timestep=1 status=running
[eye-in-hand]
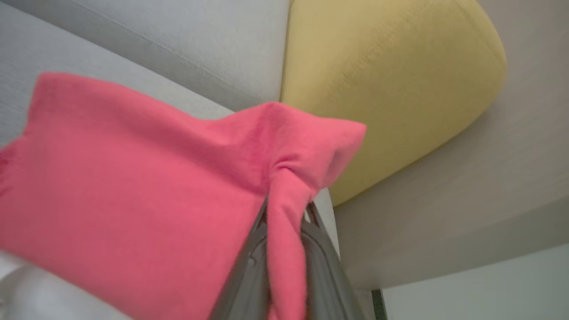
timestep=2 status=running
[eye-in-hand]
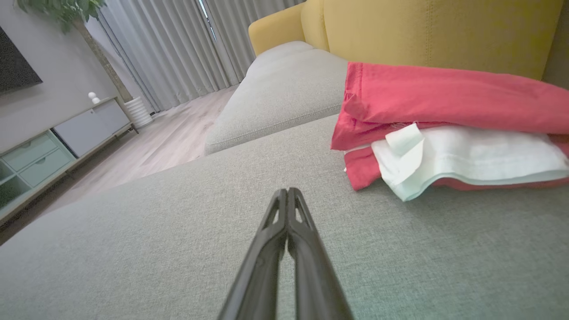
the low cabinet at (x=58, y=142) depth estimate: 181 centimeters.
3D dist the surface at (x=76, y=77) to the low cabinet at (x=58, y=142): 119 centimeters.
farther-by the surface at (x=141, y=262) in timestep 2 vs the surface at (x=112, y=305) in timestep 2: 3 centimeters.
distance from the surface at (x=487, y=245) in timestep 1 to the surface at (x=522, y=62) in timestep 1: 37 centimeters.
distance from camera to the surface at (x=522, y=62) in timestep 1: 40 centimeters.
